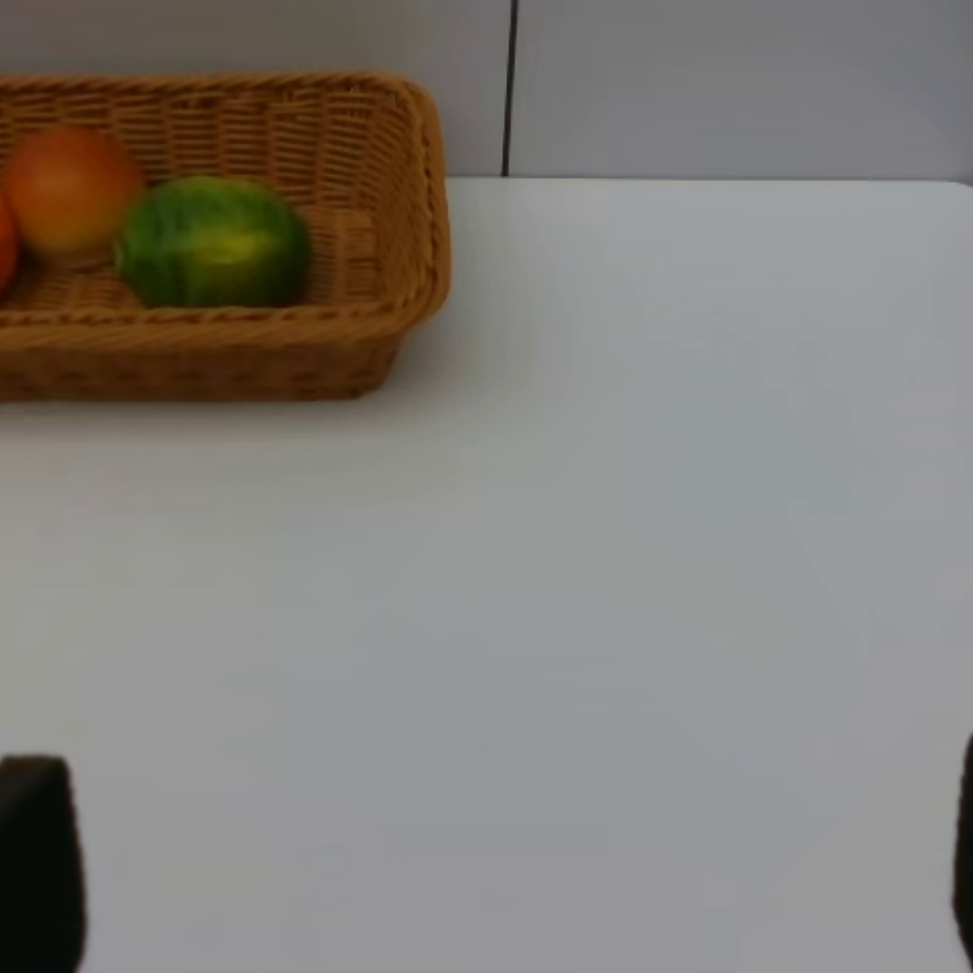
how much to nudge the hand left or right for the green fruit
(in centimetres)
left 11.8 cm
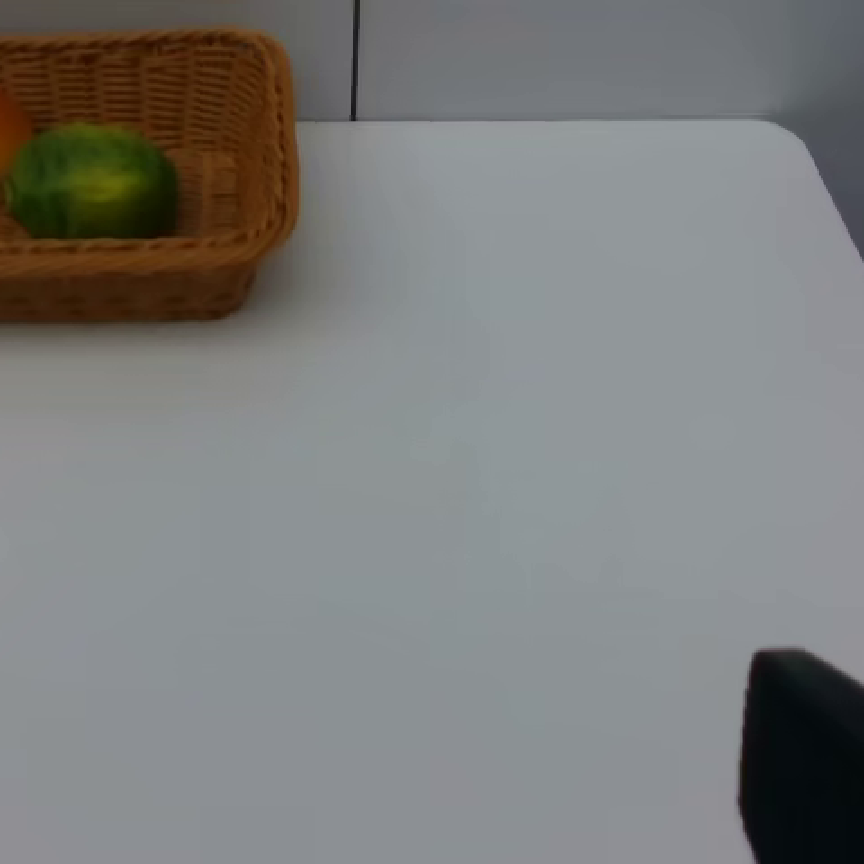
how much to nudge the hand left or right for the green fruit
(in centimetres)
left 11.3 cm
